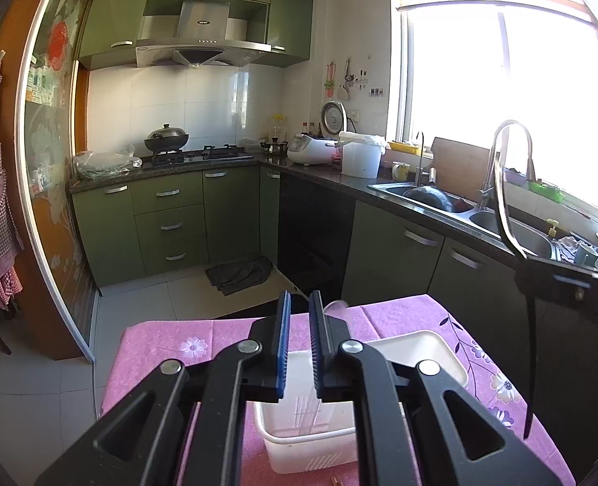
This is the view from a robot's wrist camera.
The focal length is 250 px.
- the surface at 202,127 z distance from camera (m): 1.75
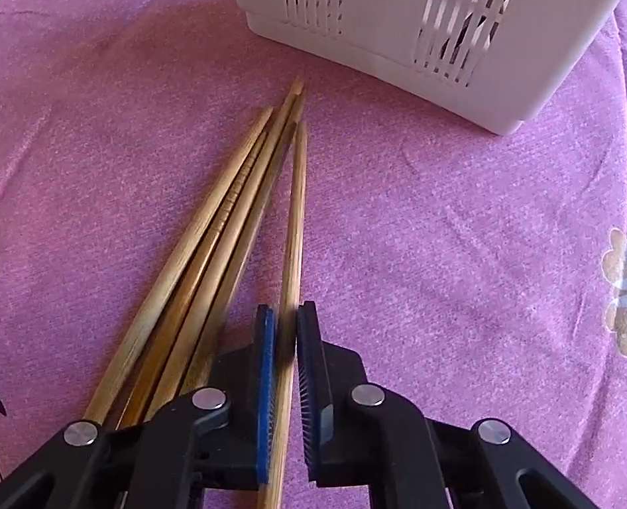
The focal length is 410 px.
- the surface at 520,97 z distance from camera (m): 0.13
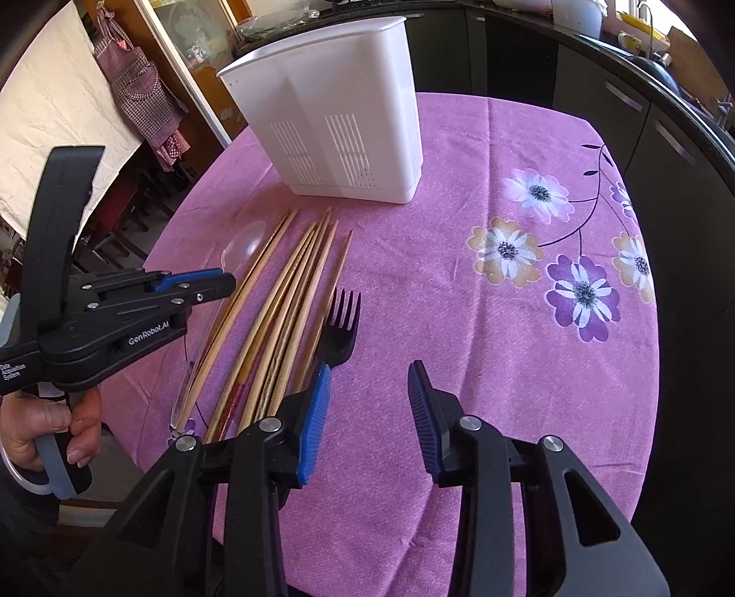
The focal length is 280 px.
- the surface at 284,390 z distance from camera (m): 0.19
